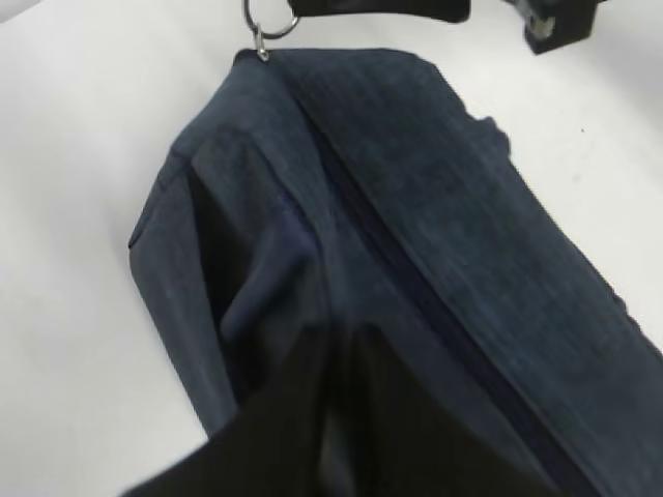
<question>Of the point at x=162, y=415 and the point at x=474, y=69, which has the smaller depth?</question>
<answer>point at x=162, y=415</answer>
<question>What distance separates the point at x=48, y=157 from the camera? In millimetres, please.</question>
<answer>306</answer>
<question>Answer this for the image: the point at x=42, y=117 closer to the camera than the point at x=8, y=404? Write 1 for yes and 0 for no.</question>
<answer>0</answer>
